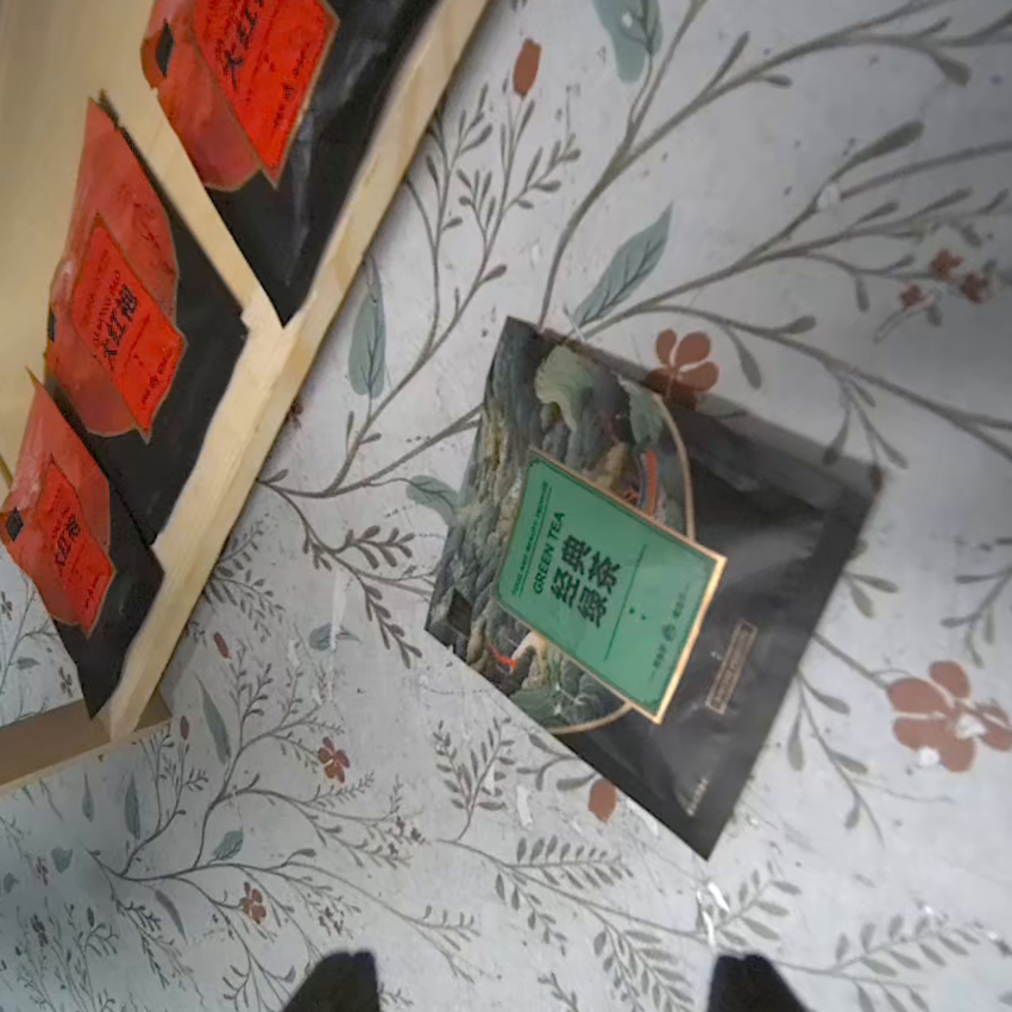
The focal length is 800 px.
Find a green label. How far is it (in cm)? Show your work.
Pixel: (604, 580)
Opposite edges: (511, 537), (694, 641)
Apparent size = √((694 − 511)² + (641 − 537)²) = 210 px
Physical size ≈ 4.8 cm
Distance from the camera = focal length × physical size ÷ apparent size = 800 × 4.8 ÷ 210 = 18.3 cm
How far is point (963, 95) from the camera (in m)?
0.122
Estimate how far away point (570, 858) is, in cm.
19.9
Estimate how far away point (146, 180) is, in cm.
21.3
